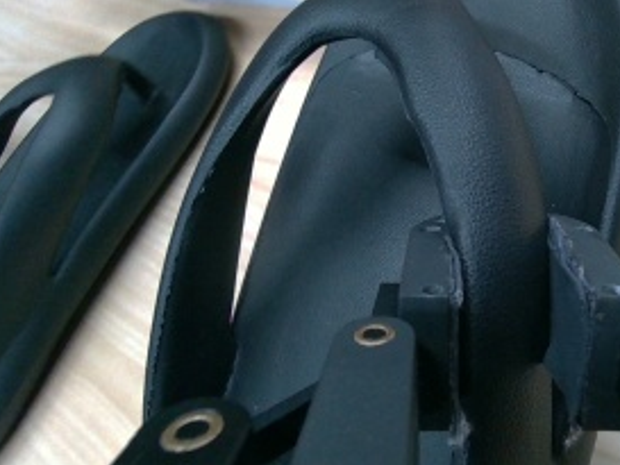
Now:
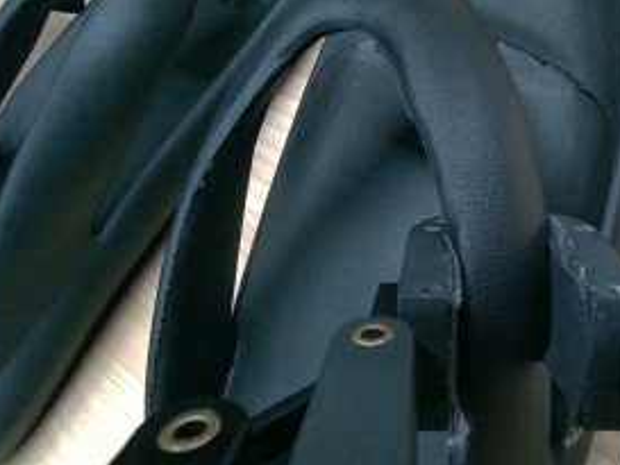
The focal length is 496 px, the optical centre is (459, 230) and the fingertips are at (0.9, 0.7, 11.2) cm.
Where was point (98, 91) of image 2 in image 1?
[54, 169]
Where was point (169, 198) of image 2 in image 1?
[107, 247]
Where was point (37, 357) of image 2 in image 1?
[14, 369]
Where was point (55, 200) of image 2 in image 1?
[22, 251]
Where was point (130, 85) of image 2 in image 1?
[73, 168]
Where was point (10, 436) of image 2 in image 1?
out of view
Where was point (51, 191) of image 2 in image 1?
[19, 245]
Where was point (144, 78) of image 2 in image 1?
[83, 163]
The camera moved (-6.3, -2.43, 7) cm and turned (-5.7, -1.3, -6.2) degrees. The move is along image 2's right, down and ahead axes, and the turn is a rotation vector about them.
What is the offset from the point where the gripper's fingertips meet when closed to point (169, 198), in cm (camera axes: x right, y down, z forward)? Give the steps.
Same point in image 1: (107, 247)
Lens distortion: small
Without the rotation = (107, 247) rotated by (5.7, 1.3, 6.2) degrees = (125, 161)
Parallax in x = 125 − 169 = -44 px
Pixels from centre = 125 − 459 = -334 px
Depth = (focal length × move right − pixels from centre × move ahead) ÷ parallax = (496 × (-6.3) − (-334) × 7) ÷ (-44) = (-3124.8 − (-2338)) ÷ (-44) = -786.8 ÷ (-44) = 17.9 cm
Right of the camera ≈ -10.6 cm
Down from the camera ≈ -1.2 cm
Offset = (right, down, depth) − fingertips = (-10.6, -1.2, 17.9) − (0.9, 0.7, 11.2) = (-11.5, -1.9, 6.7) cm
If I closed now, would that point be between the fingertips? no
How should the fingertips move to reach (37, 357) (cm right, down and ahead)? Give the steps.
Same point in image 1: (14, 369)
Lens distortion: small
Without the rotation = (14, 369) rotated by (5.7, 1.3, 6.2) degrees = (32, 269)
Parallax in y = 269 − 357 = -88 px
Pixels from centre = 269 − 230 = 39 px
Depth = (focal length × move down − pixels from centre × move ahead) ÷ parallax = (496 × (-2.43) − 39 × 7) ÷ (-88) = (-1205.28 − 273) ÷ (-88) = -1478.28 ÷ (-88) = 16.8 cm
Right of the camera ≈ -14.5 cm
Down from the camera ≈ 4.3 cm
Offset = (right, down, depth) − fingertips = (-14.5, 4.3, 16.8) − (0.9, 0.7, 11.2) = (-15.4, 3.6, 5.6) cm
If I closed now, would that point be between the fingertips? no
